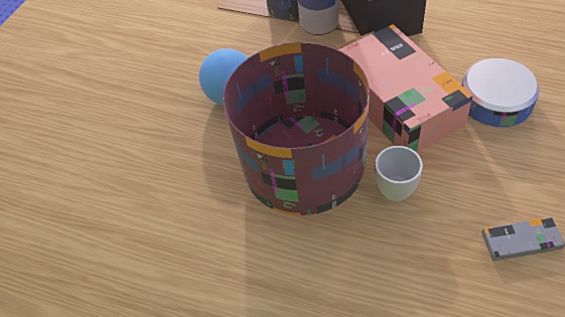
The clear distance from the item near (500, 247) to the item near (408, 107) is 116 millimeters.
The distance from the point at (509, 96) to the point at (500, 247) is 179 millimeters.
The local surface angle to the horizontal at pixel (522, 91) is 0°.
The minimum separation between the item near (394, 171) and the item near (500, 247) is 76 millimeters.
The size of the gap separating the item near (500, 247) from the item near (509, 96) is 123 millimeters.
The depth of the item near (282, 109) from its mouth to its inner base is 110 millimeters.
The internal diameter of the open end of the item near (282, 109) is 136 millimeters.
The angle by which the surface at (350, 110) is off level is 89°.
